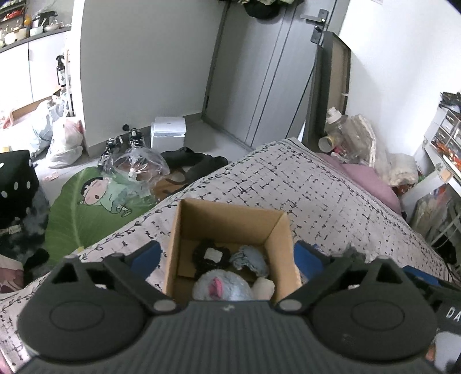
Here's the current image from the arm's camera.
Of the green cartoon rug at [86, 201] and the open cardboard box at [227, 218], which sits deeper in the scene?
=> The green cartoon rug sits farther back.
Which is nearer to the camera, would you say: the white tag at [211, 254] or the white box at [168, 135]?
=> The white tag, by the look of it.
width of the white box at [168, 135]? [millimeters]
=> Just about 201 millimeters.
